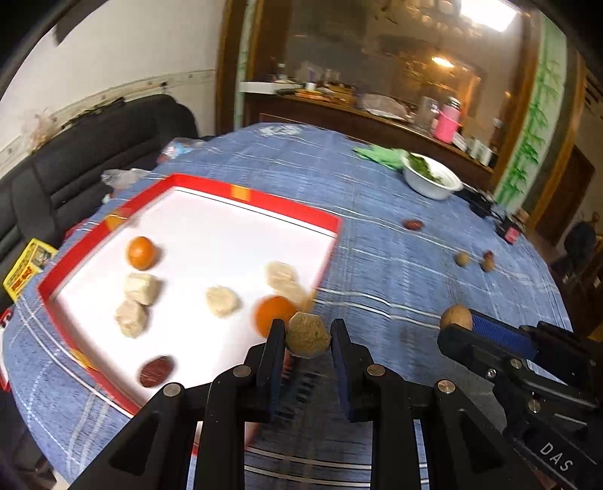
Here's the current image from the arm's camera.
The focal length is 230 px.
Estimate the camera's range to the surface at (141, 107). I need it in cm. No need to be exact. 72
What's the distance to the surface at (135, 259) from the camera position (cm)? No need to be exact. 18
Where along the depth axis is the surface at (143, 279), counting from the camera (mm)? 160
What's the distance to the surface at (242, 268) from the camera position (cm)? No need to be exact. 22
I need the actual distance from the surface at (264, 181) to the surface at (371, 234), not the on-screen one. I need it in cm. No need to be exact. 18
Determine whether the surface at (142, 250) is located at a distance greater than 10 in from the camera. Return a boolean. False
